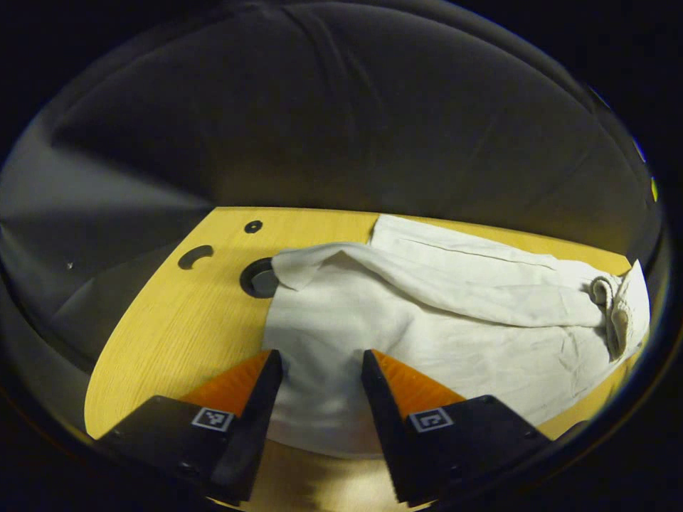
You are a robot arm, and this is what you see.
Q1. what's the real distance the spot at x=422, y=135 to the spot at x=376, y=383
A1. 21.6 centimetres

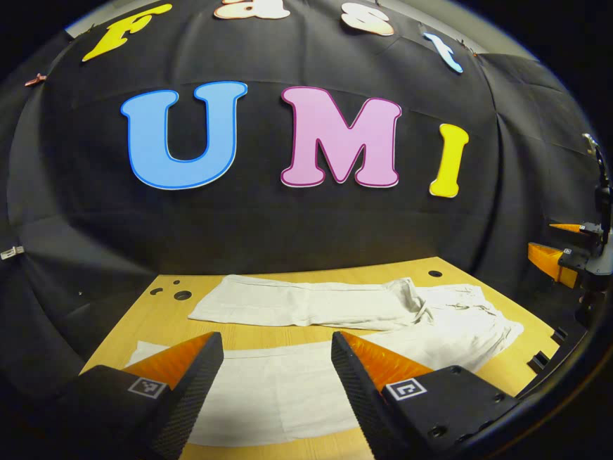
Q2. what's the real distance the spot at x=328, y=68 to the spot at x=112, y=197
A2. 72.8 centimetres

